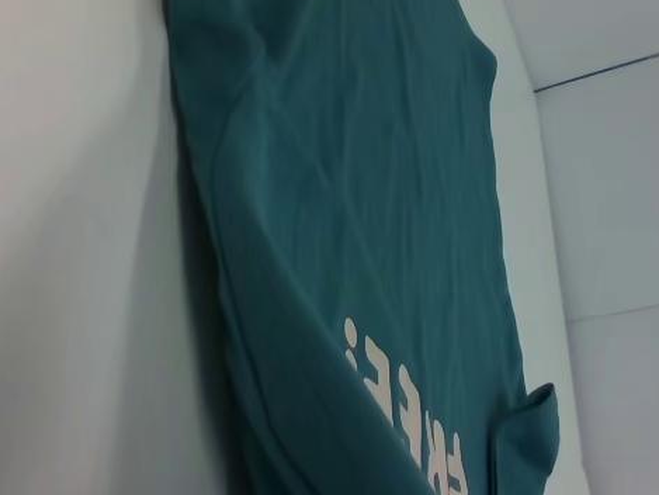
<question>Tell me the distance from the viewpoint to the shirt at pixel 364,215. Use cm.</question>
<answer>approximately 42.8cm</answer>
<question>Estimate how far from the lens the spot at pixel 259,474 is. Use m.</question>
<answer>approximately 0.263m</answer>
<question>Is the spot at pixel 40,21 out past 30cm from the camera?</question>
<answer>no</answer>
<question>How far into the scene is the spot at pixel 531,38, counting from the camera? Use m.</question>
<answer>approximately 1.220m</answer>
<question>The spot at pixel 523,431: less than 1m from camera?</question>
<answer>yes</answer>
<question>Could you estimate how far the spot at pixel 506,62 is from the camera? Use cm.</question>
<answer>approximately 108.0cm</answer>
